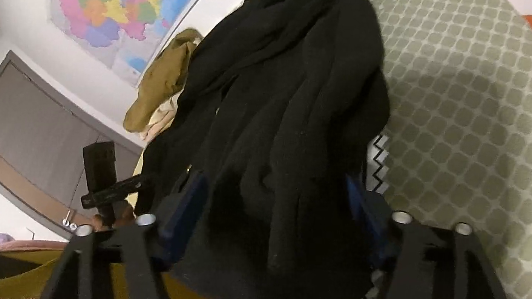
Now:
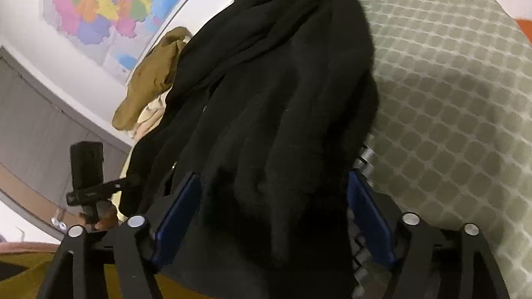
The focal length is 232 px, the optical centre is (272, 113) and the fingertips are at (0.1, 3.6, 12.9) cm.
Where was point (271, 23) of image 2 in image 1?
[282, 25]
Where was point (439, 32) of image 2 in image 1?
[451, 32]
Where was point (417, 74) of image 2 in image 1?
[431, 76]
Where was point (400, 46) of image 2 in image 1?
[413, 47]
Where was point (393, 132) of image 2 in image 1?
[408, 134]
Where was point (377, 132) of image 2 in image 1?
[392, 134]
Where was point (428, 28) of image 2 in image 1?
[440, 28]
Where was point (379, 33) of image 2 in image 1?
[392, 34]
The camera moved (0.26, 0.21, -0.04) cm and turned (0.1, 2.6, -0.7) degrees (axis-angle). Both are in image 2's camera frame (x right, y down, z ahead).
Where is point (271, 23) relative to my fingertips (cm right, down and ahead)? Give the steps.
Same point in image 1: (282, 25)
Lens distortion: small
Without the rotation = (282, 25) rotated by (-0.1, -2.6, 0.7) degrees = (273, 26)
Shift in y = 26 - 23 = 3 px, too small to triangulate
Estimated depth: about 22.9 cm
Right of the camera: about -0.1 cm
Down from the camera: about -9.4 cm
From the fingertips = (right, down, depth) - fingertips = (-0.1, -9.4, 22.9) - (0.1, 3.6, 12.9) = (-0.2, -13.0, 10.0) cm
Between the fingers? no
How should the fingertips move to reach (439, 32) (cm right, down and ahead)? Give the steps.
Same point in image 1: (451, 32)
Lens distortion: too large to triangulate
Estimated depth: about 11.6 cm
Right of the camera: about 11.0 cm
Down from the camera: about -5.4 cm
From the fingertips = (right, down, depth) - fingertips = (11.0, -5.4, 11.6) - (0.1, 3.6, 12.9) = (10.9, -9.0, -1.3) cm
Between the fingers? no
